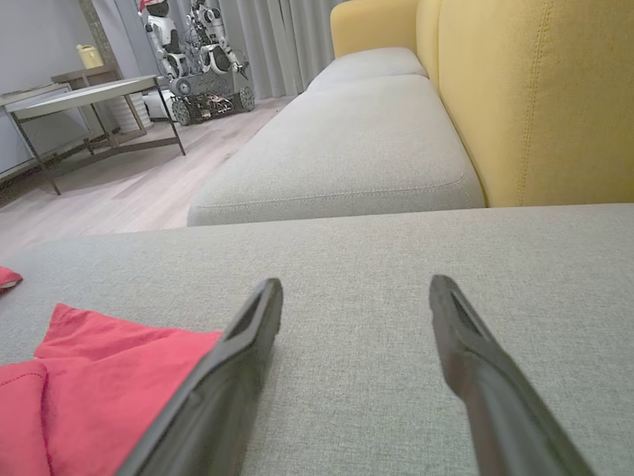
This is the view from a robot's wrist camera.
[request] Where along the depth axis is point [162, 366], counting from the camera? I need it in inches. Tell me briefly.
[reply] The camera sees point [162, 366] at a depth of 9.4 inches.
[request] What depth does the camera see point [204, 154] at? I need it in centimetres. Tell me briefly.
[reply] From the lens, point [204, 154] is about 237.2 centimetres away.
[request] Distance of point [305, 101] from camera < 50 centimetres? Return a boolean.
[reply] false
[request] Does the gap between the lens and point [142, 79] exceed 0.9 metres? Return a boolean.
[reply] true
